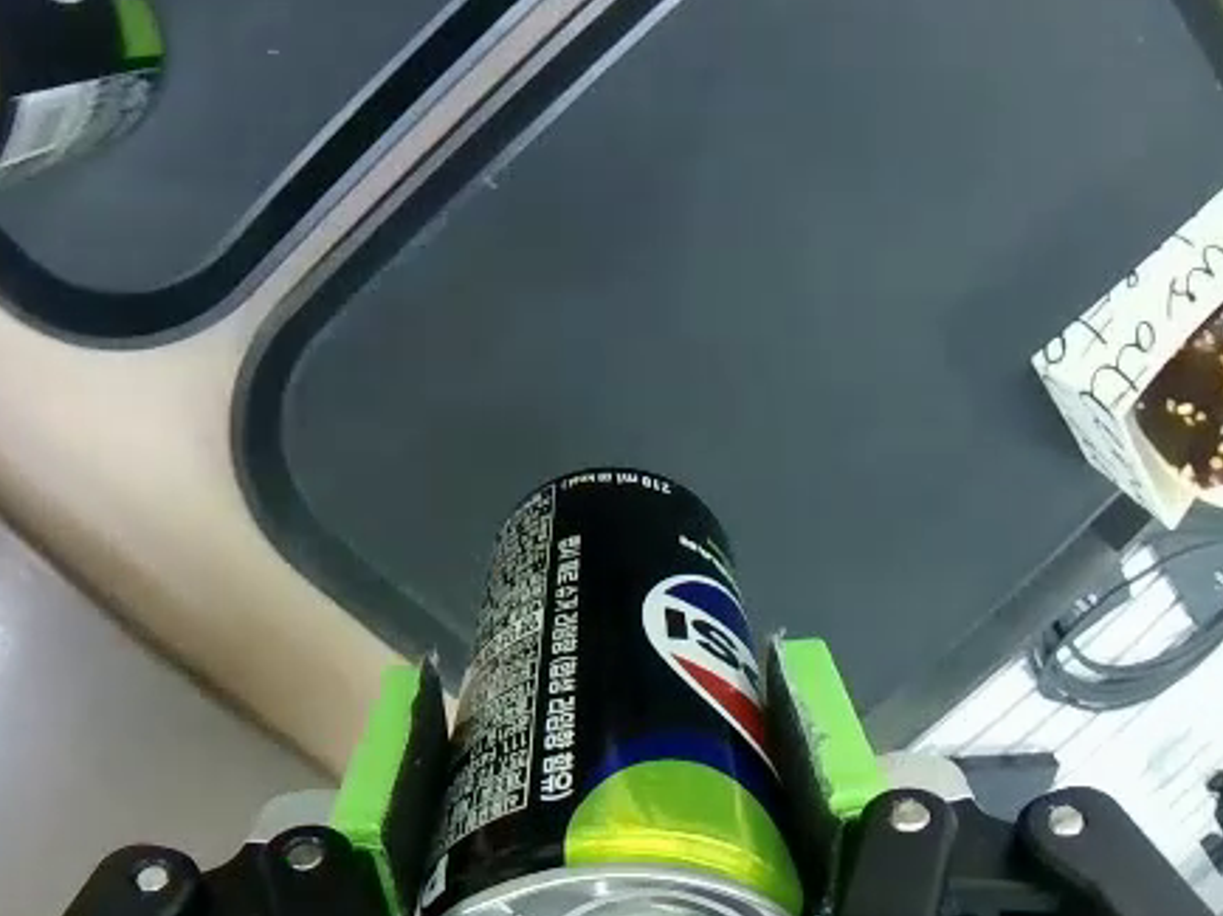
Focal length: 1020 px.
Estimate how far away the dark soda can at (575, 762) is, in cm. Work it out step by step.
Actual size ~ 4.0 cm
Edges: (446, 762), (773, 762)
Size in pixels = 773 - 446 = 327 px
Distance = focal length * actual size / size in pixels = 1020 * 4.0 / 327 = 12.5 cm
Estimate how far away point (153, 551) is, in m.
0.315
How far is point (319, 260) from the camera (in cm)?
28.7
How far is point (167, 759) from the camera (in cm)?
34.0
